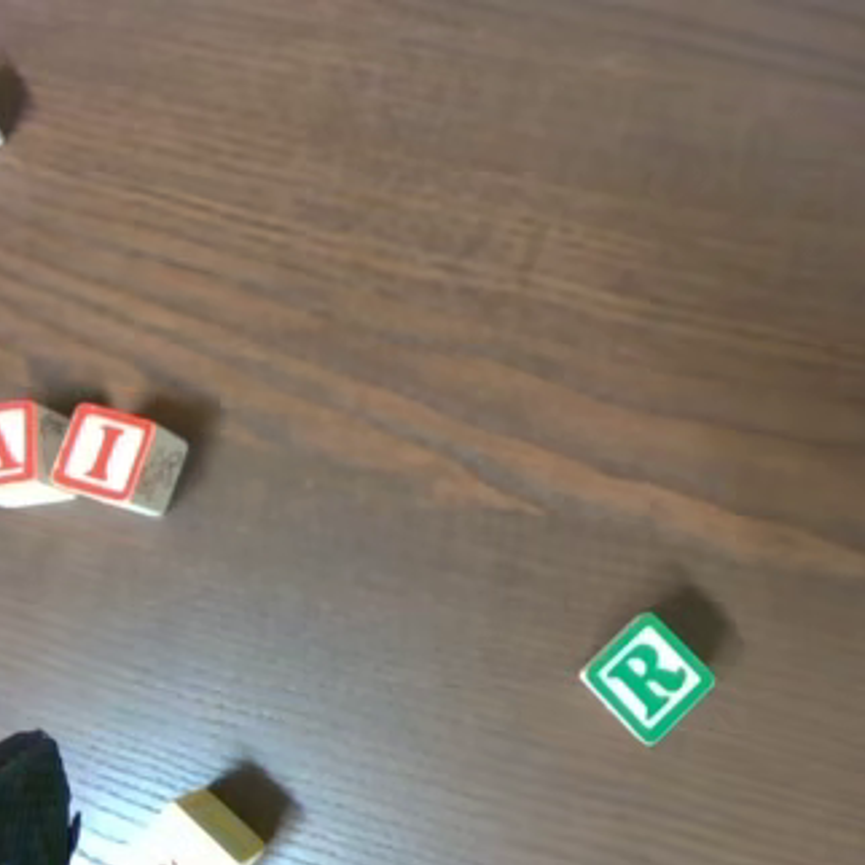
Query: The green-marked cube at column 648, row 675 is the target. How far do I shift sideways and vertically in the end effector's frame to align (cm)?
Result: right 5.4cm, down 9.4cm
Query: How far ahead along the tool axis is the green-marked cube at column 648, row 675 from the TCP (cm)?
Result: 14.7cm
